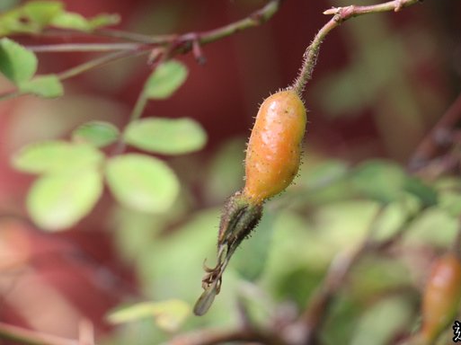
Query: how long is the hairy orange fruit at pixel (274,145) actually, not in the image
Result: 1.9 cm
Query: Looking at the hairy orange fruit at pixel (274,145), how wide is it?
Result: 0.8 cm
Query: Figure out the length of the green leaf at pixel (56,157).
Result: 1.8 cm
Query: Which is the far one, the hairy orange fruit at pixel (274,145) or the dark brown twig at pixel (458,112)?
Options: the hairy orange fruit | the dark brown twig
Result: the dark brown twig
